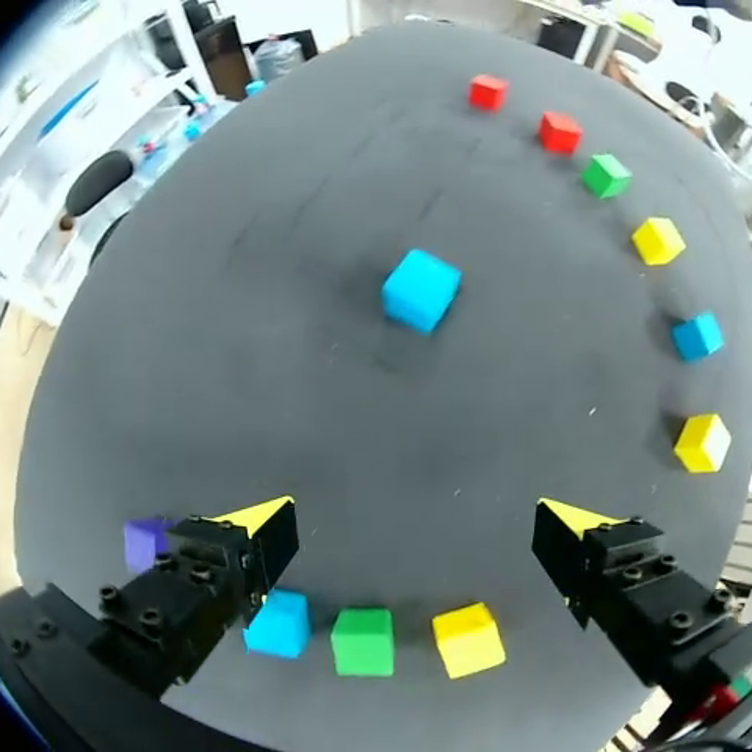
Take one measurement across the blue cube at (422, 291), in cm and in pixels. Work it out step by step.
Real size ≈ 3.5 cm
Opposite edges: (390, 275), (449, 305)
Size in pixels = √((449 - 390)² + (305 - 275)²) = 66 px
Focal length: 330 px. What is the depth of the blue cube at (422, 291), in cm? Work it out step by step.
Distance from the camera = focal length × real size / size in pixels = 330 × 3.5 / 66 = 17.5 cm
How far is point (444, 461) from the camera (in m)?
0.18
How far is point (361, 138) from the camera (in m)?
0.23
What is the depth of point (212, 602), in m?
0.05
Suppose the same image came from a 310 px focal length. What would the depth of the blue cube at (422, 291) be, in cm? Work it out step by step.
Distance from the camera = focal length × real size / size in pixels = 310 × 3.5 / 66 = 16.4 cm
